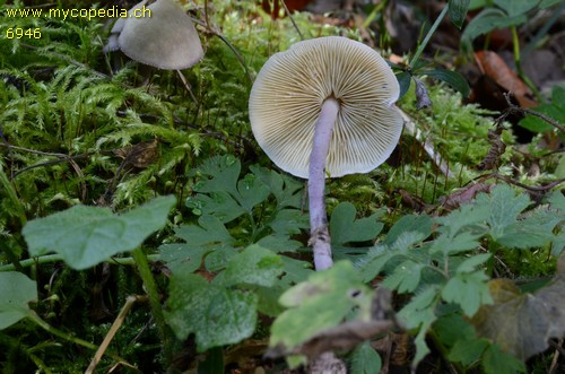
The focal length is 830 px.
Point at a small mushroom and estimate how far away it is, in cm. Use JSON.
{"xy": [326, 118], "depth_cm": 26.1}
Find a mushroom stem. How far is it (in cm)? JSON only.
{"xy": [320, 184], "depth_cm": 24.4}
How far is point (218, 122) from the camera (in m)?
0.278
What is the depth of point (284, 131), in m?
0.275
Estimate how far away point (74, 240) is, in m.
0.176
